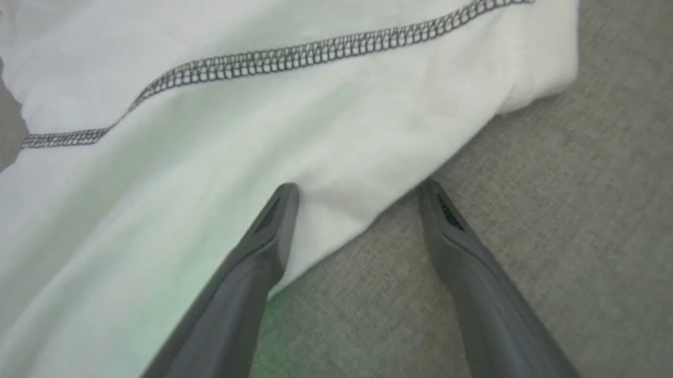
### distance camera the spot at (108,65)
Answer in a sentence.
The camera's distance to the spot at (108,65) comes out to 15.2 cm.

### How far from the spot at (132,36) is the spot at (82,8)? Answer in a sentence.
A string stretched from the spot at (82,8) to the spot at (132,36) would measure 5.1 cm.

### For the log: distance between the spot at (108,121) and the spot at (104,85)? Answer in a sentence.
A string stretched from the spot at (108,121) to the spot at (104,85) would measure 2.1 cm.

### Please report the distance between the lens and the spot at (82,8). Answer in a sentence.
Looking through the camera, the spot at (82,8) is about 16.7 cm away.

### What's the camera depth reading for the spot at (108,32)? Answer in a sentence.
From where the picture was taken, the spot at (108,32) is about 15.6 cm away.

